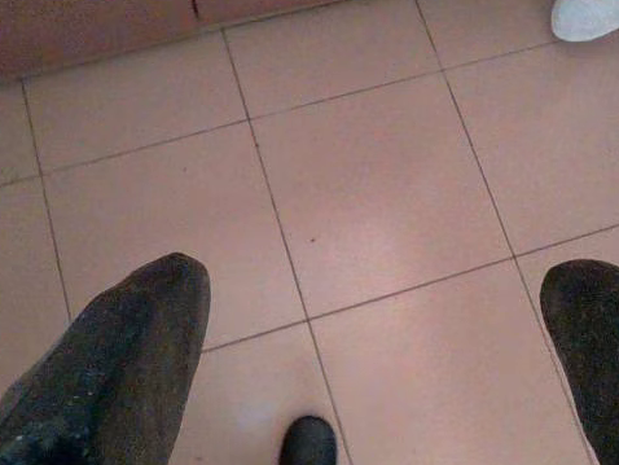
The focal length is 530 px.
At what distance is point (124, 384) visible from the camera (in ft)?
0.21

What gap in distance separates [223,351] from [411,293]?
10.30 inches

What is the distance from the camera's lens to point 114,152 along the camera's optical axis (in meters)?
0.75

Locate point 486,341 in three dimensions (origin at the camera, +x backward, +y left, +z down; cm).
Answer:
(-69.4, -23.9, 14.7)

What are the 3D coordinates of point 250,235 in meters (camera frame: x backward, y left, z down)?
(-0.719, 0.080, 0.004)

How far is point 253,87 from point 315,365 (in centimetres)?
40.7

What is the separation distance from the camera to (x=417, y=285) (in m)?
0.71

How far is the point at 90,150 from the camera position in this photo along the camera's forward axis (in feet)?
2.44

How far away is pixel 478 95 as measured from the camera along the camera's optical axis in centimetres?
78.4

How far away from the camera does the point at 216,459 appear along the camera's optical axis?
25.73 inches

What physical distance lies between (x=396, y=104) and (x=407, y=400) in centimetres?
42.3

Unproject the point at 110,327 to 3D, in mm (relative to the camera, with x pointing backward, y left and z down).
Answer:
(-70, 26, 13)

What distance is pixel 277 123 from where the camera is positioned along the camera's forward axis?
29.92 inches

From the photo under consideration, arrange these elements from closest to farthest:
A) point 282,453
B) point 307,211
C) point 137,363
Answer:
point 137,363 → point 282,453 → point 307,211

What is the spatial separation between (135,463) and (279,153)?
0.69 metres

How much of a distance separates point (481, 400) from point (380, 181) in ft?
1.07

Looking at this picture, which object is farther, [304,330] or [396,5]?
[396,5]

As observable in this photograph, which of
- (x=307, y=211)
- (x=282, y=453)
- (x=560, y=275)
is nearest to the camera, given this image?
(x=560, y=275)

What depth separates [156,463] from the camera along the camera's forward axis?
7.8 cm

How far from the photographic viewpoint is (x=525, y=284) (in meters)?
0.71

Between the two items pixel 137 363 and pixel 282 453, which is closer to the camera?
pixel 137 363

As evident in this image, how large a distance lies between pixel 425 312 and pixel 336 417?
0.18 m
